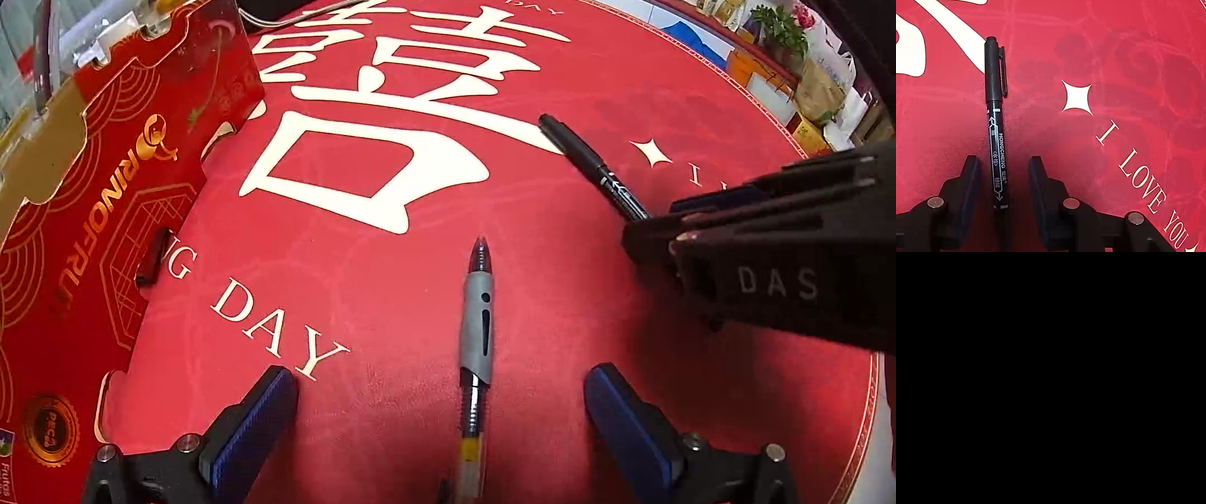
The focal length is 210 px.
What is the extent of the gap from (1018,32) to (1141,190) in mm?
148

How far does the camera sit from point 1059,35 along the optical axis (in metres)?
0.152

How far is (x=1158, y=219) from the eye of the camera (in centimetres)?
14.9

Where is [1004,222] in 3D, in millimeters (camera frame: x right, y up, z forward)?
(-26, -60, 122)

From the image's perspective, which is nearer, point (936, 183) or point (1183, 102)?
point (936, 183)

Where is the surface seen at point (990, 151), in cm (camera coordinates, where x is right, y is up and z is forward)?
(-3.7, -1.6, 12.7)

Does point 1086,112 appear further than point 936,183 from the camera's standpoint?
Yes

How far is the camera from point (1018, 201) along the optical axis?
0.127 metres

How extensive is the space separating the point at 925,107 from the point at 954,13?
7.8 centimetres

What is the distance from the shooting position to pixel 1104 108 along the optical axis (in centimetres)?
15.0

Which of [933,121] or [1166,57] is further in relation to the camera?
[1166,57]

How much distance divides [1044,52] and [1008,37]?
28mm

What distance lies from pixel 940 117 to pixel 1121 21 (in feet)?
0.551

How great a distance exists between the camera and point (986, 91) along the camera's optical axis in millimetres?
129

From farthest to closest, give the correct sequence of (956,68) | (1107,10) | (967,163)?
(1107,10), (956,68), (967,163)

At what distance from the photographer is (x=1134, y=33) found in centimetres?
17.1

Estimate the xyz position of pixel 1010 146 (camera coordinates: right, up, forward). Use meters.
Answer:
(-0.025, -0.013, 0.131)

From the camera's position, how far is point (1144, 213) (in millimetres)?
146

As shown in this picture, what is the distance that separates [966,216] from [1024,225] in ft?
0.195

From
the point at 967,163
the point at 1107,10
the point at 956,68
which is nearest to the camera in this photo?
the point at 967,163

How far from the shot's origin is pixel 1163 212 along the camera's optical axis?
0.151m

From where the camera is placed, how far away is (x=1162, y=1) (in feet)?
0.637

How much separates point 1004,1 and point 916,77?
9.0 centimetres
